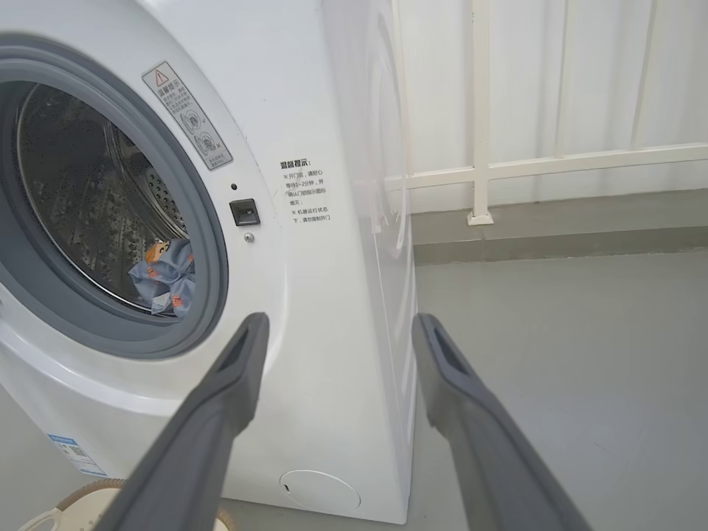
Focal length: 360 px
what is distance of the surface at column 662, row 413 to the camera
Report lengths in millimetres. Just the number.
537
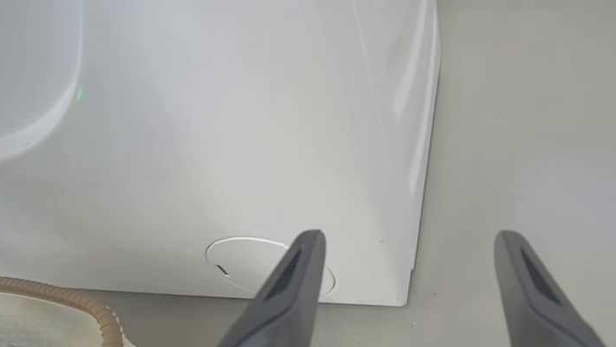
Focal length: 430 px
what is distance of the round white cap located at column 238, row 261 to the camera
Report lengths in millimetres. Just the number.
334
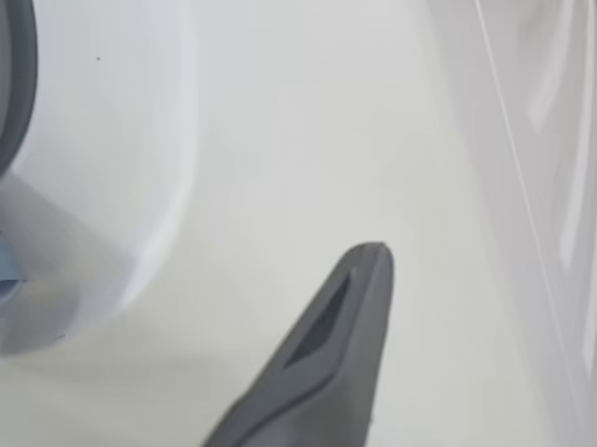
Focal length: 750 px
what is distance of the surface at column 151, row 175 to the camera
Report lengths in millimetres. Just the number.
293
